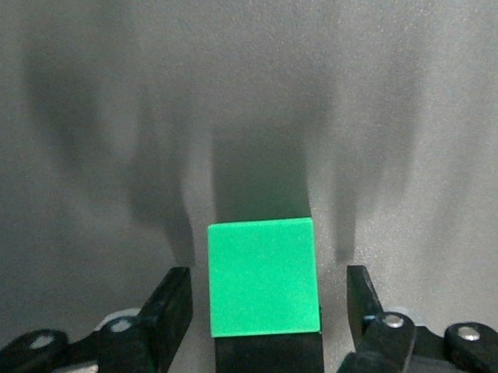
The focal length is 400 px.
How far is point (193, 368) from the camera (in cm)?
18.2
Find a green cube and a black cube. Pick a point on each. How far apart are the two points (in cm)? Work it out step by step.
Green cube: at (262, 275), depth ≈ 12.9 cm
Black cube: at (271, 365), depth ≈ 13.0 cm
Difference in the image plane ≈ 3.0 cm
Depth difference = 13.0 − 12.9 = 0.1 cm
Straight-line distance = √(difference in the image plane² + depth difference²) = √(3.0² + 0.1²) = 3.0 cm
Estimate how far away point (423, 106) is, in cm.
14.7
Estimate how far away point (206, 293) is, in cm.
17.0
